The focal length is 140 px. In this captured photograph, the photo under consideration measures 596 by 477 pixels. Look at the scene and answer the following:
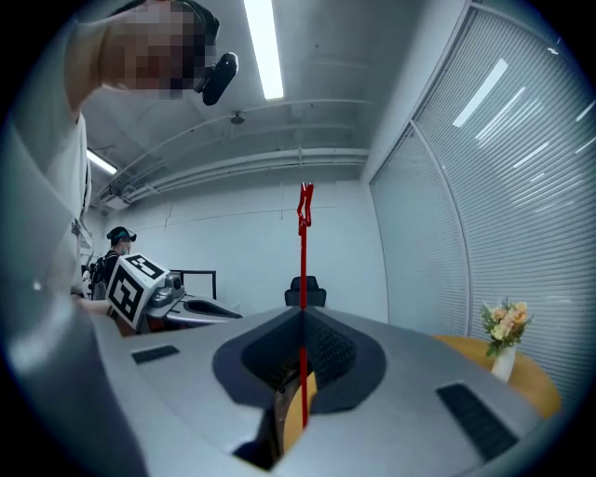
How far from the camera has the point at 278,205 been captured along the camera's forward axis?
223.2 centimetres

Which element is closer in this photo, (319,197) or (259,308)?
(259,308)

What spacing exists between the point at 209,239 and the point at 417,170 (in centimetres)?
291.1

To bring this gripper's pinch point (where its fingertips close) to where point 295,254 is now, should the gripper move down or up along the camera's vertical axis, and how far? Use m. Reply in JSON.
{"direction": "down", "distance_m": 0.215}

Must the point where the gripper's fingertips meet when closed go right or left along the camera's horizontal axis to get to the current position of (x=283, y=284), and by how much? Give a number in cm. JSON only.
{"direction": "left", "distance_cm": 22.7}

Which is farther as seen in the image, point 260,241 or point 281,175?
point 281,175

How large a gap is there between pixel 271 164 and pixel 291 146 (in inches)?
27.13

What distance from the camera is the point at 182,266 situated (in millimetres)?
2037

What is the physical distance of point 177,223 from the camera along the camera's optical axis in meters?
2.270

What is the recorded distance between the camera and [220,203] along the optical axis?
2.307 metres

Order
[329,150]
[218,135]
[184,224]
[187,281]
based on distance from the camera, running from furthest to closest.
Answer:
[184,224] → [218,135] → [329,150] → [187,281]

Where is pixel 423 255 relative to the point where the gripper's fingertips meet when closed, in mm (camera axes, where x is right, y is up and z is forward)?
(1094, -119, 897)

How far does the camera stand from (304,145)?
2.270 metres

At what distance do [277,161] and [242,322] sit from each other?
85.83 inches

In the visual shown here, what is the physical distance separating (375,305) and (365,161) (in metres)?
2.143

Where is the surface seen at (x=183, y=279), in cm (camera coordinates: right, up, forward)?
(-131.3, -49.4, 128.4)

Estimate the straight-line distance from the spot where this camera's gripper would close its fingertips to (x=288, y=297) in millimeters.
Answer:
1751

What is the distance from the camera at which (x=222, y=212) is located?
2.254m

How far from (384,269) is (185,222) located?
3452 millimetres

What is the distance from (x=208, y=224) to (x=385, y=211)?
109.14 inches

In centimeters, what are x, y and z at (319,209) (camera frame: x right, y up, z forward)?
(31.0, 42.7, 217.6)

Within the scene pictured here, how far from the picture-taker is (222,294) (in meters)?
1.905

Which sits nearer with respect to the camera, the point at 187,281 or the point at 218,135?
the point at 187,281

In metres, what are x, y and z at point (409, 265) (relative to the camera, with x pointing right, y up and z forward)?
(1.103, -0.301, 1.198)

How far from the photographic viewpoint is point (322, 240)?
6.679 feet

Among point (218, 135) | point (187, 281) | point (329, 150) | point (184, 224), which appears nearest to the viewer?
point (187, 281)

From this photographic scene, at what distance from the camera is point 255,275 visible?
77.28 inches
